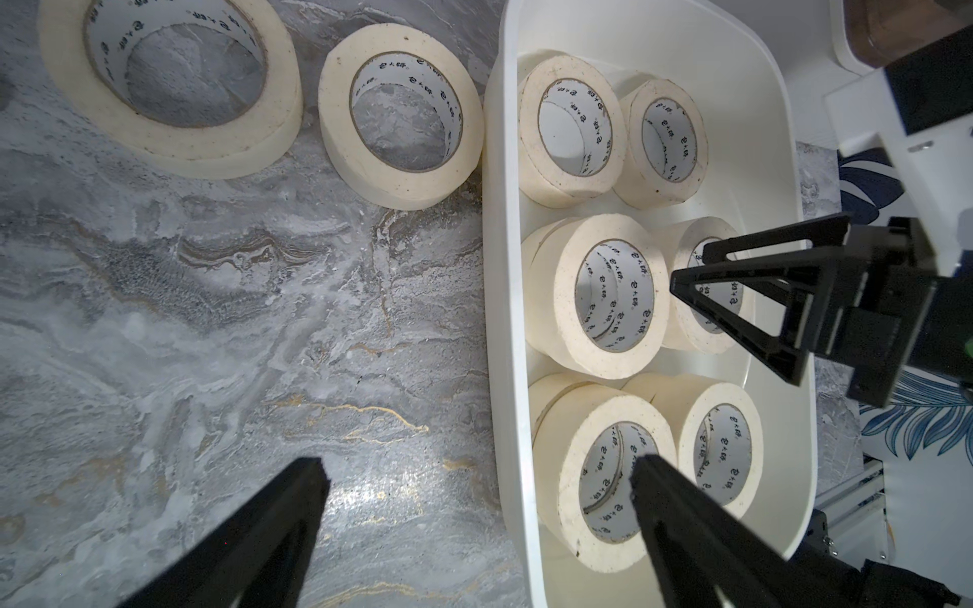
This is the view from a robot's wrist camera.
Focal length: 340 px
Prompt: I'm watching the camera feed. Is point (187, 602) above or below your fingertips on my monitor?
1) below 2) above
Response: 1) below

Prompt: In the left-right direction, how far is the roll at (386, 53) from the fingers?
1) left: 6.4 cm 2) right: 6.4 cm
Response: 1) left: 6.4 cm

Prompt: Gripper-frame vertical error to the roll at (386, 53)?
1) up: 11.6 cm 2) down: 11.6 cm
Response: 1) up: 11.6 cm

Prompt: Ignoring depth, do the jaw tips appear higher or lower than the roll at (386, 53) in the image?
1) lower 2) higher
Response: 1) lower

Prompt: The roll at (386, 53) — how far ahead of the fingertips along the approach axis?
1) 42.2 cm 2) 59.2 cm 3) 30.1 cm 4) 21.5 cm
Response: 4) 21.5 cm

